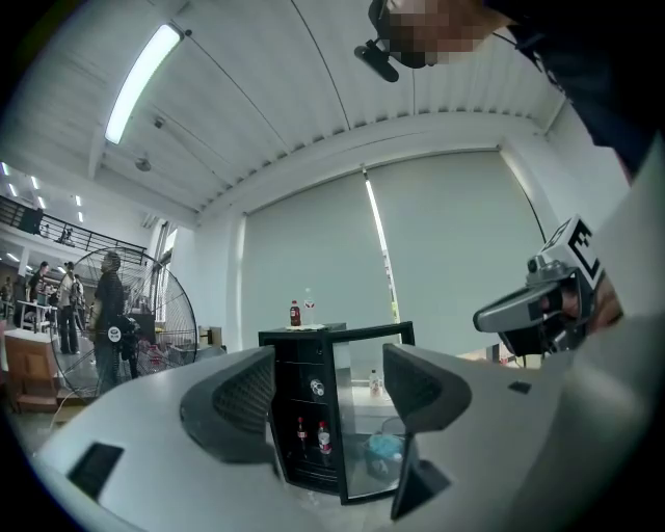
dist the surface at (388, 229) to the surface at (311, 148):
4.4 ft
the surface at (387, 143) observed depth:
4.5 ft
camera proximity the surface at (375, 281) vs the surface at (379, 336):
the surface at (379, 336)
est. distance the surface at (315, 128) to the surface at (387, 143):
2.7 ft
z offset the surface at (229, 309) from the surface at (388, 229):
1.0 ft
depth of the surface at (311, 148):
5.2 ft
